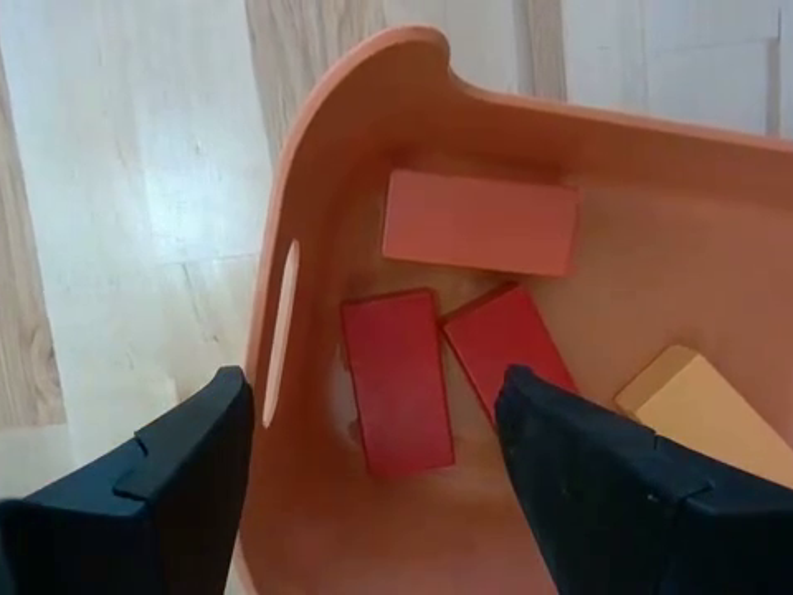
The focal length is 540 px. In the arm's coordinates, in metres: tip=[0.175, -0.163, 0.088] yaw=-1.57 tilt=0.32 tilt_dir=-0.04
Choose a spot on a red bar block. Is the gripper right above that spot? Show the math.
Red bar block: at (390, 323)
Spot straight below the gripper: (351, 350)
Error right in the image ≈ 0.013 m
Error up in the image ≈ 0.009 m
Image right, in the arm's axes = (cos(yaw), sin(yaw)) = (cos(-1.57), sin(-1.57)) = (0.001, -1.000)
Image up, in the arm's axes = (-sin(yaw), cos(yaw)) = (1.000, 0.001)
Move = error right × image right + error up × image up = 0.013 × (0.001, -1.000) + 0.009 × (1.000, 0.001) = (0.009, -0.013) m
New position = tip + move = (0.175, -0.163) + (0.009, -0.013) = (0.184, -0.176) m
Length of the move = √(0.009² + (-0.013)²) = 0.016 m
Lined up (within 0.02 m)? 0.016 < 0.02, so yes
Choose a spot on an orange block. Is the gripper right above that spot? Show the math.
Orange block: at (463, 222)
Spot straight below the gripper: (351, 350)
Error right in the image ≈ 0.037 m
Error up in the image ≈ 0.043 m
Image right, in the arm's axes = (cos(yaw), sin(yaw)) = (cos(-1.57), sin(-1.57)) = (0.001, -1.000)
Image up, in the arm's axes = (-sin(yaw), cos(yaw)) = (1.000, 0.001)
Move = error right × image right + error up × image up = 0.037 × (0.001, -1.000) + 0.043 × (1.000, 0.001) = (0.043, -0.037) m
New position = tip + move = (0.175, -0.163) + (0.043, -0.037) = (0.218, -0.200) m
Length of the move = √(0.043² + (-0.037)²) = 0.057 m
Lined up (within 0.02 m)? 0.057 ≥ 0.02, so no
